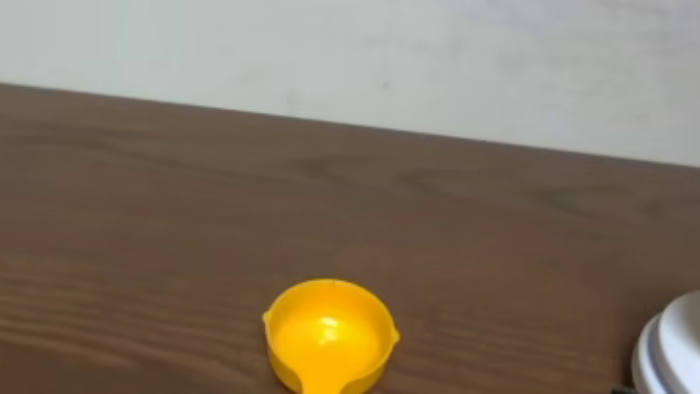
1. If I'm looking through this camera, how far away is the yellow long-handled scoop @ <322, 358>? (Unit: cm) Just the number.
31.5
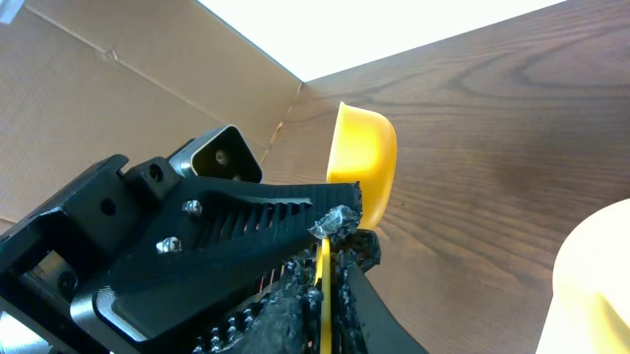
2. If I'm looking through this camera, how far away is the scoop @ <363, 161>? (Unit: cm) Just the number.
13.3
